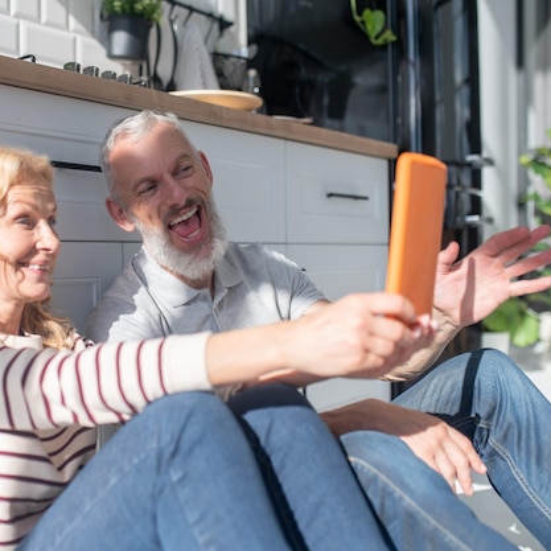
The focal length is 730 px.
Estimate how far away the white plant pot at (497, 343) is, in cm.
365.0
